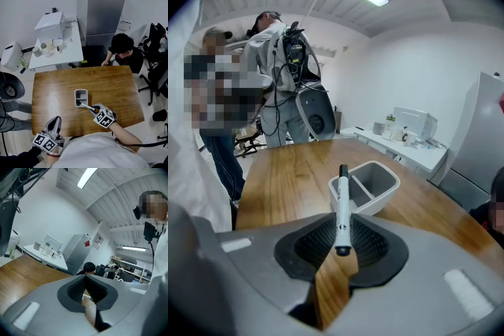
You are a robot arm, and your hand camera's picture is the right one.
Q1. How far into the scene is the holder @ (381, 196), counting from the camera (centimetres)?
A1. approximately 16.0 cm

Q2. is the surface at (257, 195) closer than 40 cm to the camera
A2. yep

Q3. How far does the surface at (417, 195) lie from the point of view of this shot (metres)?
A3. approximately 0.253 m

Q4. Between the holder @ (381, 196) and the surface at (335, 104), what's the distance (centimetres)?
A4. approximately 359.6 cm

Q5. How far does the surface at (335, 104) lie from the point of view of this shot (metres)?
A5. approximately 2.994 m

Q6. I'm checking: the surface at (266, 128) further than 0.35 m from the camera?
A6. yep

